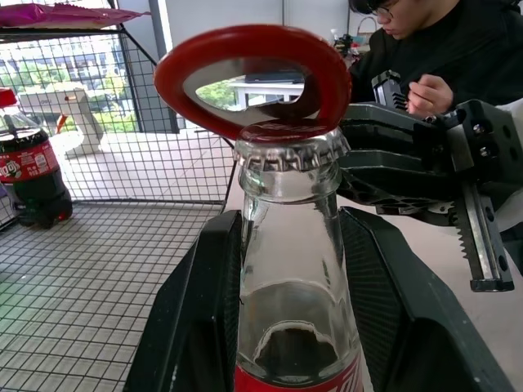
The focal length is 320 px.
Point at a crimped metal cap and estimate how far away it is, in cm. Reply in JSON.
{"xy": [302, 144], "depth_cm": 7.7}
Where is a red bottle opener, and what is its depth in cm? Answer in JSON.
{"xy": [221, 55], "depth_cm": 5.4}
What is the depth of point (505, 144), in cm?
12.8
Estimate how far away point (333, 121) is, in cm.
7.6
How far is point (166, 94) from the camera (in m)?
0.06
